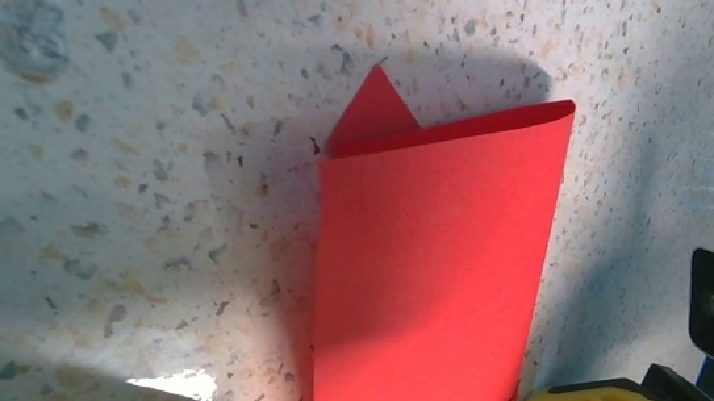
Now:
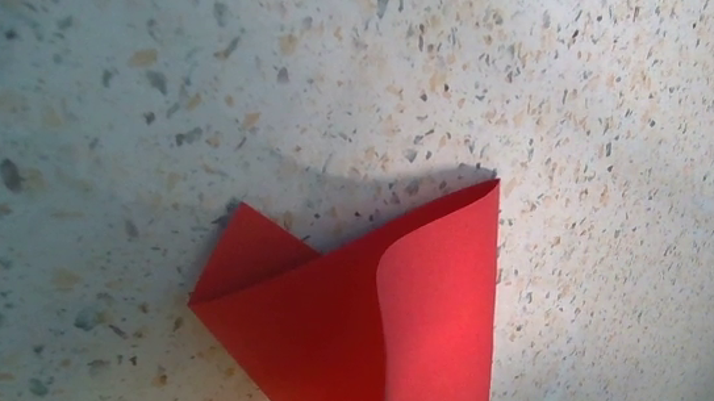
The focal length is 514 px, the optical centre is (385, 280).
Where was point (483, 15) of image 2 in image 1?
out of view
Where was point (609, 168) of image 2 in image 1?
[624, 52]
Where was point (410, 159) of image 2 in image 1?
out of view
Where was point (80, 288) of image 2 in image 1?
[198, 66]
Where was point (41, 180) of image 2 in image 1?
out of view
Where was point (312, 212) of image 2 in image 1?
[389, 33]
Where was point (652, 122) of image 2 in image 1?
[659, 11]
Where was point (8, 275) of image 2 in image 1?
[138, 34]
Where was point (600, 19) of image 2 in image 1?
out of view
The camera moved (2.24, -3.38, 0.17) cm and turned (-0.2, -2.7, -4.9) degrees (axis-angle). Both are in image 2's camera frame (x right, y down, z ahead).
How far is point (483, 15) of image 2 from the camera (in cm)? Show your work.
In image 1: out of view, so can't triangulate
Depth ~ 10.2 cm
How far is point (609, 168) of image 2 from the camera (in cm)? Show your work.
In image 1: (624, 52)
Lens distortion: small
Corrected for the turn = (624, 52) rotated by (0.2, 2.7, 4.9) degrees = (674, 67)
Parallax in y = 67 - 168 = -101 px
Pixels from centre = 67 - 280 = -213 px
Depth = (focal length * move down - pixels from centre * move ahead) / parallax = (514 * (-3.38) - (-213) * 0.17) / (-101) = (-1737.32 - (-36.21)) / (-101) = -1701.11 / (-101) = 16.8 cm
